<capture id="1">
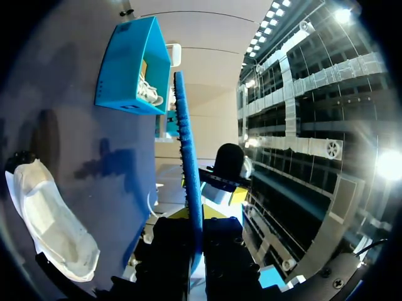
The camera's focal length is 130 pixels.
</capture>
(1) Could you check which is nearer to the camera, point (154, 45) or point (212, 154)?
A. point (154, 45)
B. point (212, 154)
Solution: A
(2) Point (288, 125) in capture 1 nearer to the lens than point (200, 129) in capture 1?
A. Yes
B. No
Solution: B
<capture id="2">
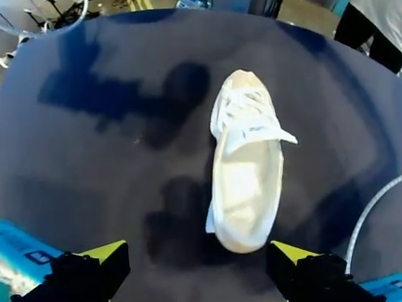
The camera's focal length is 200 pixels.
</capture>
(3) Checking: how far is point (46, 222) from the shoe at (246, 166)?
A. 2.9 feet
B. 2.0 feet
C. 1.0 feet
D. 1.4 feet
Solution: D
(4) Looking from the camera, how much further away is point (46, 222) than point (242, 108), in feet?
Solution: 0.2 feet.
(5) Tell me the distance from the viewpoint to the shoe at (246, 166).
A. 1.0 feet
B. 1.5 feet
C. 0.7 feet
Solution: A
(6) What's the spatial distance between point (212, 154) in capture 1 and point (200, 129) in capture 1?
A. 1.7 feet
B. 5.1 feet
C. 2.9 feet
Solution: A
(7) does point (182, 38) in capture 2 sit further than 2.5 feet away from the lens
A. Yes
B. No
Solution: B
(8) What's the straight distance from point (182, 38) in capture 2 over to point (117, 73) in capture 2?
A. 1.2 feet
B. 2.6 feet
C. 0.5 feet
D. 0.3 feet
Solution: C
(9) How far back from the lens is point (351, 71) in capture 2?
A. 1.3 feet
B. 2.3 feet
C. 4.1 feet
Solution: A
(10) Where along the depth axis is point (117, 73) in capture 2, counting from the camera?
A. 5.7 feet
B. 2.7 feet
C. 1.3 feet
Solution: C
